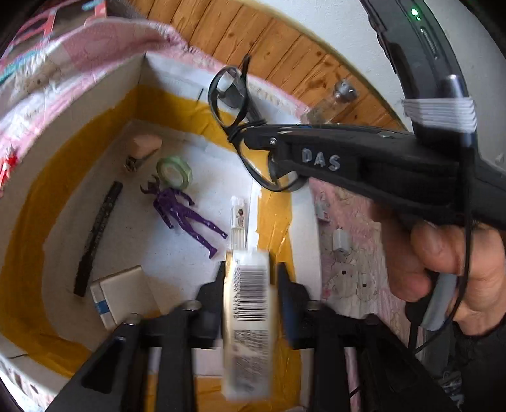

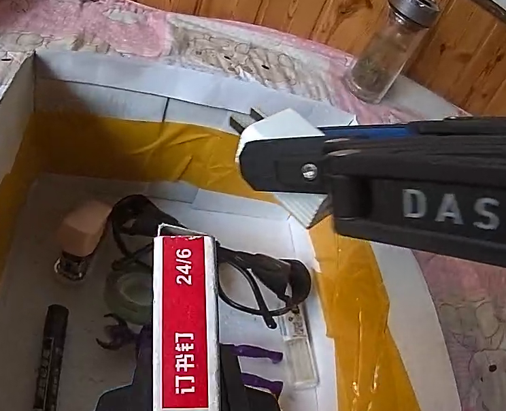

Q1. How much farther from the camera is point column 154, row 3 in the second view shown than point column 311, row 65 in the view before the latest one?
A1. 12.1 cm

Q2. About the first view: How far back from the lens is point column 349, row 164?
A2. 5.9 cm

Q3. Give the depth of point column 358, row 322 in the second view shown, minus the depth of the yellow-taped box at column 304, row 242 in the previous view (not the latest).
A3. 9.1 cm

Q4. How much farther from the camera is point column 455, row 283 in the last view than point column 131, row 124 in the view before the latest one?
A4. 17.0 cm

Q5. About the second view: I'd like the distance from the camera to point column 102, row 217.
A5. 26.2 cm

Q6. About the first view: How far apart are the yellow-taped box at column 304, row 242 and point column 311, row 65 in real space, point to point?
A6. 54.7 cm

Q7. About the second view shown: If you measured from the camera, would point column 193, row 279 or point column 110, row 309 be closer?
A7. point column 193, row 279

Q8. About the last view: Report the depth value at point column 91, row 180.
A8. 30.1 cm

